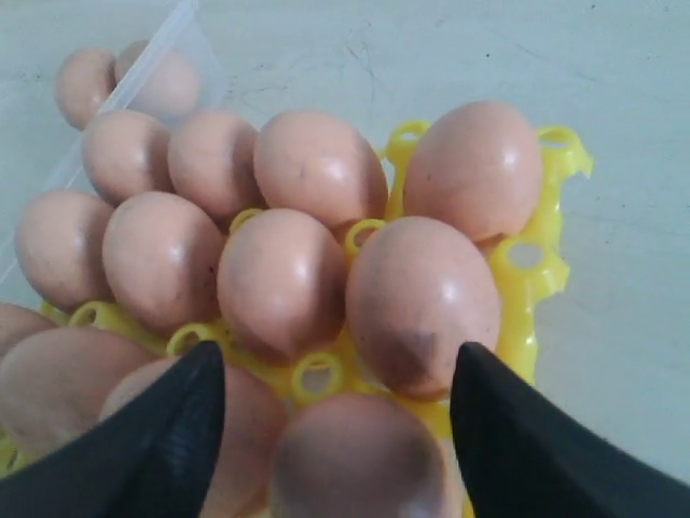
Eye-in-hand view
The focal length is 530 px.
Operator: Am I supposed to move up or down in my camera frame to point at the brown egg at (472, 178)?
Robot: Move up in the image.
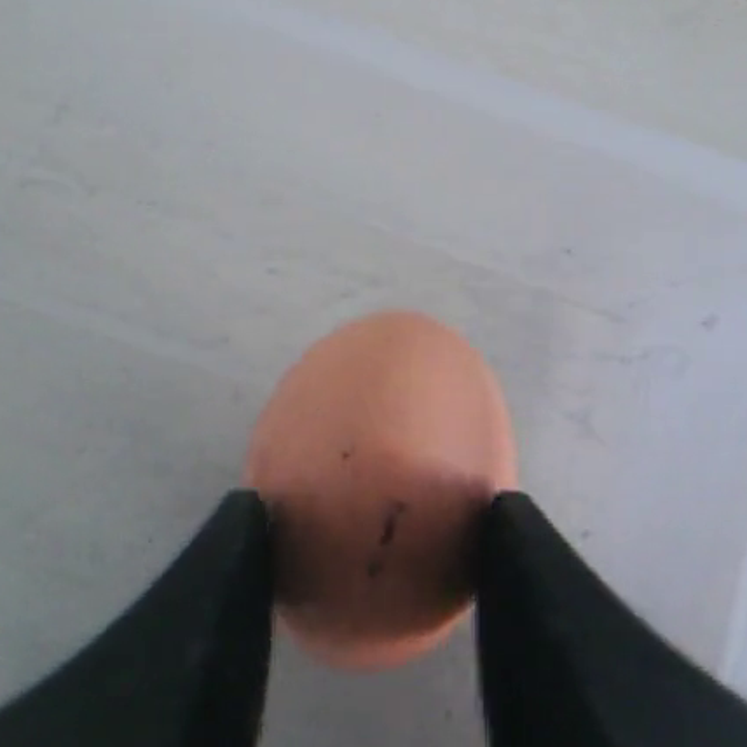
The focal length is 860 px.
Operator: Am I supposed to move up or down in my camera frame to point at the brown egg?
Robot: Move up in the image.
